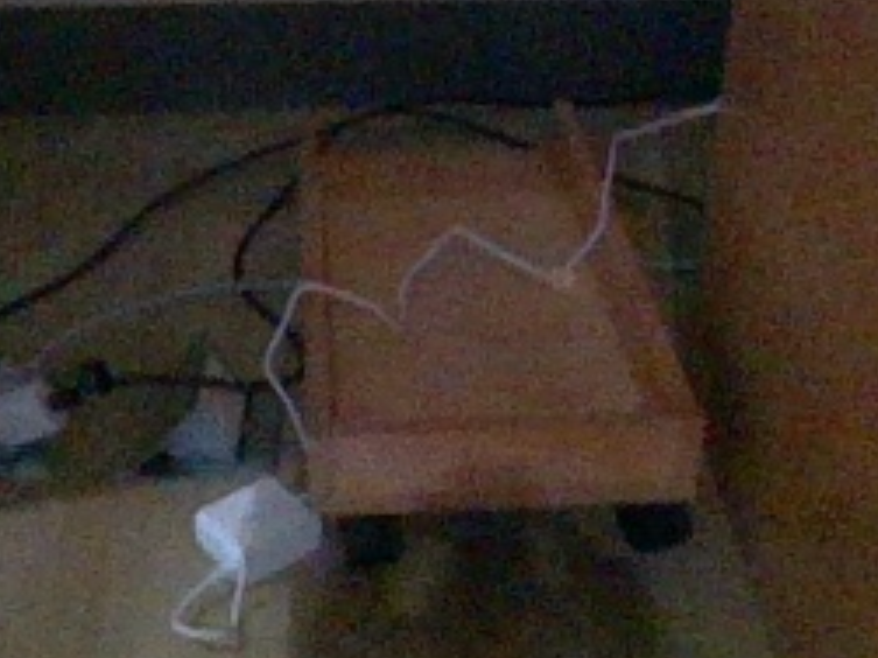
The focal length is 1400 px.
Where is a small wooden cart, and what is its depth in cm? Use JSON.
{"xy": [494, 320], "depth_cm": 103.8}
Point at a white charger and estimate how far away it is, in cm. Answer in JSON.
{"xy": [257, 530], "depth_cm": 88.5}
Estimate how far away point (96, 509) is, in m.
0.93
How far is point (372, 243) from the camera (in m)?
1.13
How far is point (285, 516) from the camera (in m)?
0.90
